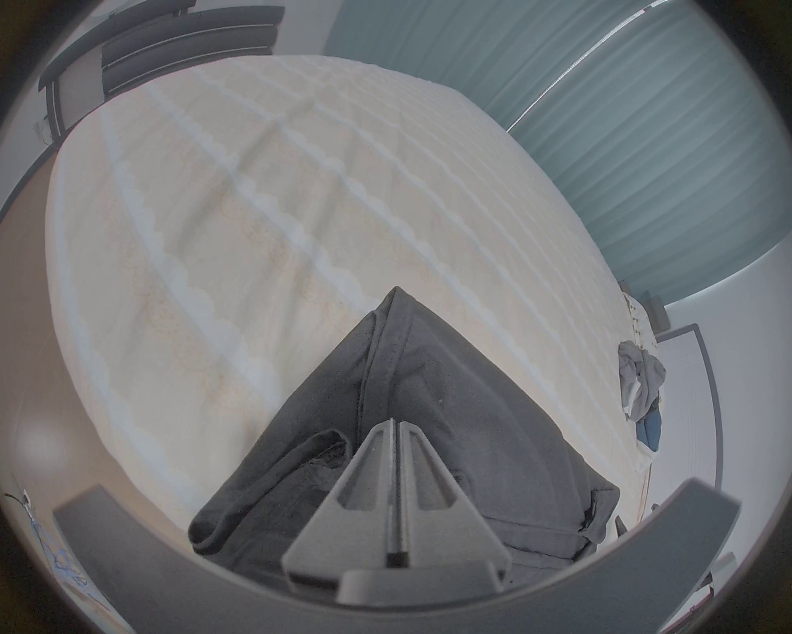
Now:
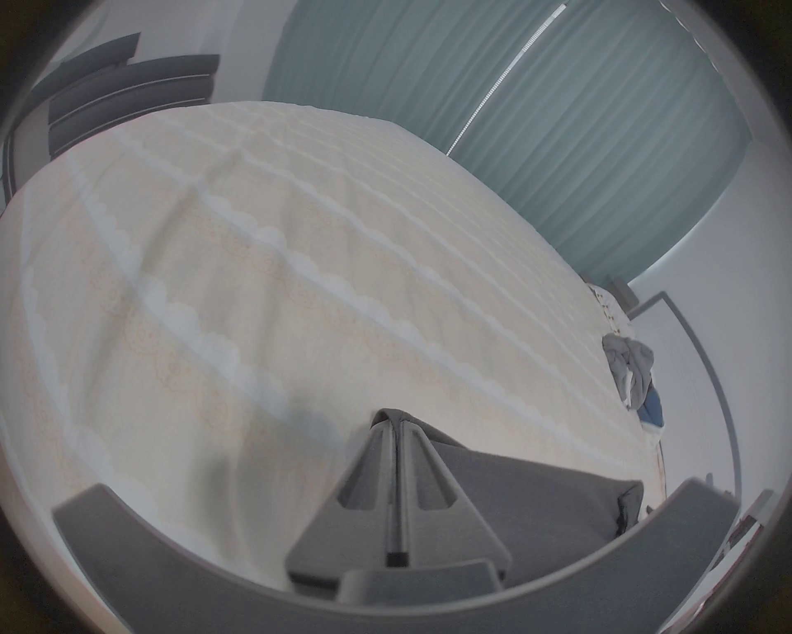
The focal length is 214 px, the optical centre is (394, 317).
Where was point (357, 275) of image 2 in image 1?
[395, 203]
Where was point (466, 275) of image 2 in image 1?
[489, 230]
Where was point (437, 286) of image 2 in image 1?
[459, 229]
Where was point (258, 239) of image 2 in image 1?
[325, 164]
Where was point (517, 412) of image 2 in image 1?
[506, 345]
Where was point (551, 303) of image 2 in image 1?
[572, 285]
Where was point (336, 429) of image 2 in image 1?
[357, 290]
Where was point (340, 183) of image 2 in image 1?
[394, 136]
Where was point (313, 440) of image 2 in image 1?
[340, 291]
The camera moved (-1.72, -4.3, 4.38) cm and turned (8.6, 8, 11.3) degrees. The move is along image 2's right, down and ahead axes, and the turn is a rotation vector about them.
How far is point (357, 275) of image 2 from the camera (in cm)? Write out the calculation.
Match in image 1: (395, 203)
Lens distortion: too large to triangulate
Depth by eye ~ 15.1 cm
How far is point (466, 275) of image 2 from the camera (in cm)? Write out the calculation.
Match in image 1: (489, 230)
Lens distortion: too large to triangulate
Depth by eye ~ 23.1 cm
